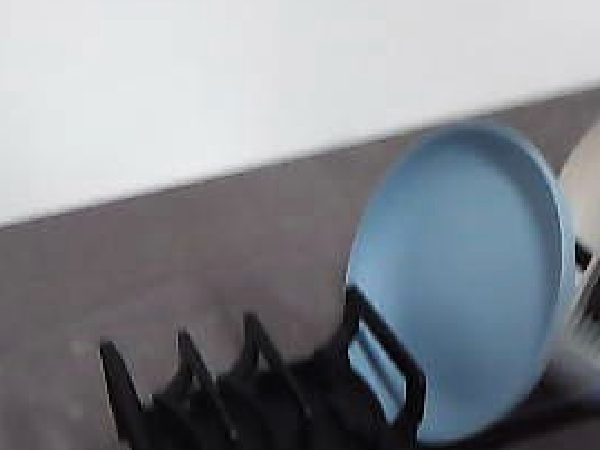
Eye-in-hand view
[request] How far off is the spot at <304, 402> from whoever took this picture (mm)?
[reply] Somewhere near 650 mm.
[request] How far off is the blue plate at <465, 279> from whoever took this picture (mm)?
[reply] Somewhere near 649 mm.
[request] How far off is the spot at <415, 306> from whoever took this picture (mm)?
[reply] Somewhere near 678 mm.
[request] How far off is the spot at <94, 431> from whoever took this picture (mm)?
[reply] Somewhere near 670 mm.
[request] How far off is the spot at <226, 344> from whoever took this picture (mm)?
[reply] Somewhere near 740 mm.
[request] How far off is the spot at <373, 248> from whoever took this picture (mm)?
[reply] Somewhere near 701 mm.
